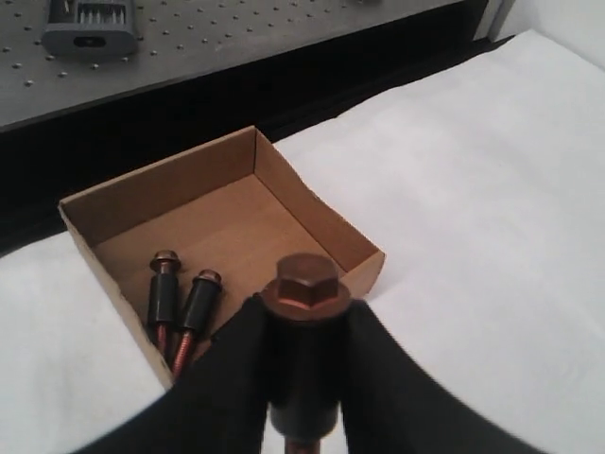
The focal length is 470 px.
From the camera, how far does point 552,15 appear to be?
61.0cm

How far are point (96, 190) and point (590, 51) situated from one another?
0.600 metres

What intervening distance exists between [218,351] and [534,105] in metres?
0.518

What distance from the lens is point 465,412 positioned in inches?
2.78

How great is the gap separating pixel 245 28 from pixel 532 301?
12.80 inches

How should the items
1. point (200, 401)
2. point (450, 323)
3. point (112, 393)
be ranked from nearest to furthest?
point (200, 401) < point (112, 393) < point (450, 323)

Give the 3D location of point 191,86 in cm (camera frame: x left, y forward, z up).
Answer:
(8.8, 37.1, 9.5)

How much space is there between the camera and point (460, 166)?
0.430 m

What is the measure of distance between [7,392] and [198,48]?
0.276 meters

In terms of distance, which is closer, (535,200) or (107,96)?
(107,96)

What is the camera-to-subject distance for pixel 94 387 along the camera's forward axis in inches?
10.43

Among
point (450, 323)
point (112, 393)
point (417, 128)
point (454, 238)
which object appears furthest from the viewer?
point (417, 128)

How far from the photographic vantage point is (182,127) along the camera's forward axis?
38.8 centimetres

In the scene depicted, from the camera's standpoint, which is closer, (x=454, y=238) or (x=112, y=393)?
(x=112, y=393)

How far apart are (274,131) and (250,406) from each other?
365 mm

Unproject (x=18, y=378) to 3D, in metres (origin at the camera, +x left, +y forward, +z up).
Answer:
(0.158, 0.262, -0.096)

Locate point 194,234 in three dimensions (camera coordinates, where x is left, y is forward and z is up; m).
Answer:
(0.079, 0.339, -0.020)

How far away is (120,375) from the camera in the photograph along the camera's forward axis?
271 mm

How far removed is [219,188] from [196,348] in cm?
13.1

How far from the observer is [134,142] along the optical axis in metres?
0.367

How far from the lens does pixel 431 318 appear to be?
1.067ft

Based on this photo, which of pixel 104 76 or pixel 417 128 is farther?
pixel 417 128

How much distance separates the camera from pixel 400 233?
36.9cm
